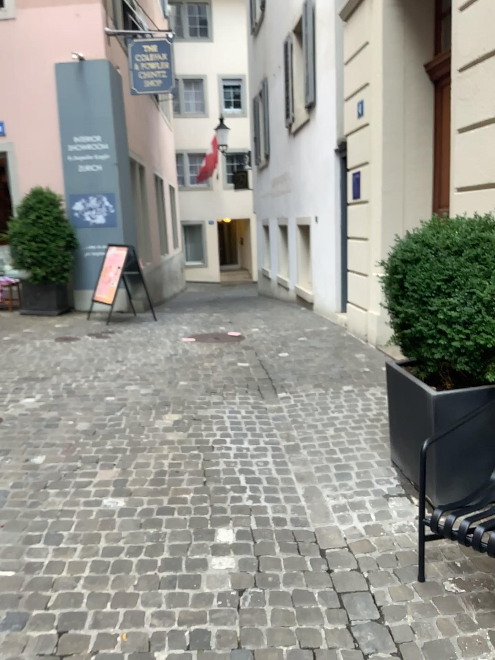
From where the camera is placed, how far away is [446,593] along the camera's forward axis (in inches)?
85.4

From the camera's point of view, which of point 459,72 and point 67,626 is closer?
point 67,626

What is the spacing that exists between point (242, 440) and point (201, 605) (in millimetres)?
1479

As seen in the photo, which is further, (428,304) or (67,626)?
(428,304)

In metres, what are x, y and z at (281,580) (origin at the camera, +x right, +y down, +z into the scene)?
(0.14, 1.05, 2.26)

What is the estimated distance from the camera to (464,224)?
256 cm

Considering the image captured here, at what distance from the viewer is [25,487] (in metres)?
2.94

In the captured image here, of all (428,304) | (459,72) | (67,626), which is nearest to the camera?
(67,626)

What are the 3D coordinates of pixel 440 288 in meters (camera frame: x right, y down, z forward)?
(0.88, -0.15, 2.52)

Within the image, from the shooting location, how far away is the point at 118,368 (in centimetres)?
500

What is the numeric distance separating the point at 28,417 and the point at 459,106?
11.7ft

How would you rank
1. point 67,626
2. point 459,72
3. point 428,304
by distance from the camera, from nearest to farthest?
point 67,626 < point 428,304 < point 459,72

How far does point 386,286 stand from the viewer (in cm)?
279

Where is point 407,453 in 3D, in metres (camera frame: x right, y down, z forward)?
(0.83, 0.67, 2.85)

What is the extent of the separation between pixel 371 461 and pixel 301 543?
0.87m

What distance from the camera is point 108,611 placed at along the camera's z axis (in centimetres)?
208

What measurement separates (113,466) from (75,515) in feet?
1.68

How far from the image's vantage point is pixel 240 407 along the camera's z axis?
410cm

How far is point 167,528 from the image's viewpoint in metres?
2.59

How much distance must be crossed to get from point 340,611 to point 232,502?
0.85 m

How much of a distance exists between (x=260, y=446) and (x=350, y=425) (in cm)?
67

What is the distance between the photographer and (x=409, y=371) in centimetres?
289
